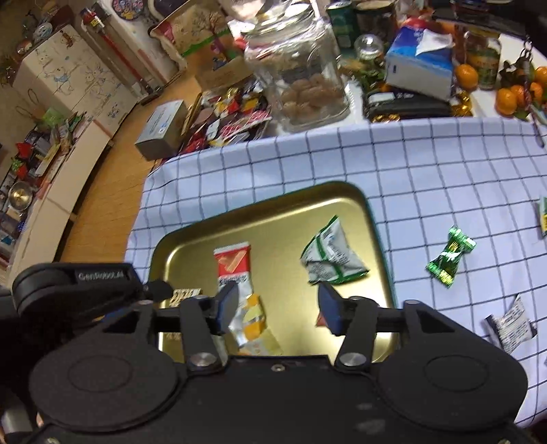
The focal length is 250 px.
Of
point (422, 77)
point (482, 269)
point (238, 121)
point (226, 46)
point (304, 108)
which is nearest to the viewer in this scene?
point (482, 269)

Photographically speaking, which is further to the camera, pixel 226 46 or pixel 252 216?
pixel 226 46

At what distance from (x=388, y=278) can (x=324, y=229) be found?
8.7 cm

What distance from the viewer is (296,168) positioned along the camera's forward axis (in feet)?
1.079

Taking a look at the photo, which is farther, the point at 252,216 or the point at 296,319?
the point at 252,216

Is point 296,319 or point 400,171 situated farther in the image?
point 400,171

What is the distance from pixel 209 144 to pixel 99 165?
185.5 centimetres

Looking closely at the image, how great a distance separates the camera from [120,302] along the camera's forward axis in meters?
0.123

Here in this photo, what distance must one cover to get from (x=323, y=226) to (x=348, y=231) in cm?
3.1

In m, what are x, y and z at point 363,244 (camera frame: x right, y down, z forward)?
(0.091, 0.022, 0.268)

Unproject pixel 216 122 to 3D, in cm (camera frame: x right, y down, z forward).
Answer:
(-11.8, -19.3, 44.4)

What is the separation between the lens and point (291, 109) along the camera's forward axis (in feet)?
1.218

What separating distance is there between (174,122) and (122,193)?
991mm

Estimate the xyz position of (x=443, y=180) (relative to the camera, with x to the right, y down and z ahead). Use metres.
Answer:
(0.201, -0.055, 0.264)

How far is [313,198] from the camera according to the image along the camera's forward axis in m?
0.307

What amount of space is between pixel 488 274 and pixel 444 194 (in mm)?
108

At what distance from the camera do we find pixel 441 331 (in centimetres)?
6.6

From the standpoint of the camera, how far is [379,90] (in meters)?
0.338

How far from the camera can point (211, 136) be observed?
0.428m

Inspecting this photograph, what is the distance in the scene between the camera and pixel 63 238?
131.7cm

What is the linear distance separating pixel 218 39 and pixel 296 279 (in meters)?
0.506

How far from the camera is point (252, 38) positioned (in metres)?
0.279

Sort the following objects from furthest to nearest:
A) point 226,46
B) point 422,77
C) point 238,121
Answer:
point 226,46 → point 238,121 → point 422,77
